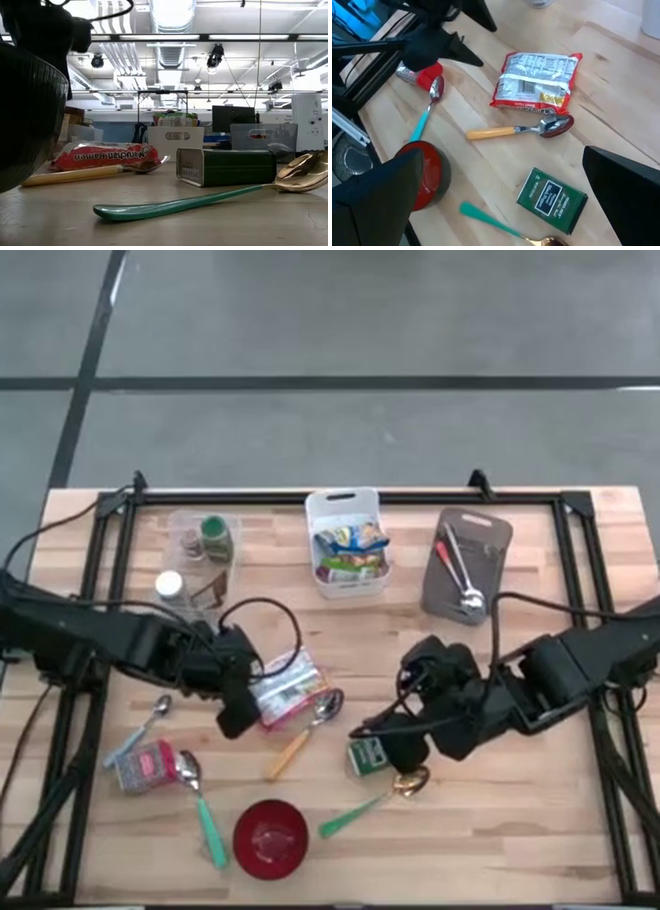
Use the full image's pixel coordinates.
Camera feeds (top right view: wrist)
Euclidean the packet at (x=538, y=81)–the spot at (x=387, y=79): 15.8 inches
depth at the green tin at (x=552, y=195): 12.0 inches
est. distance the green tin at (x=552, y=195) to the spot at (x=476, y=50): 13.0 inches
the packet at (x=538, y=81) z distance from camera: 14.1 inches
